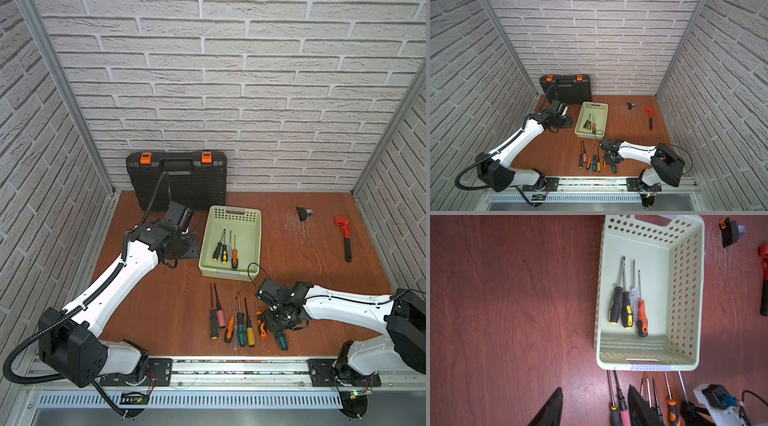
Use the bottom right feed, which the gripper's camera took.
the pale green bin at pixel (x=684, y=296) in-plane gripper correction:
right: 0.206 m / up: 0.011 m
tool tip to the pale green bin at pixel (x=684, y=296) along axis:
0.213 m
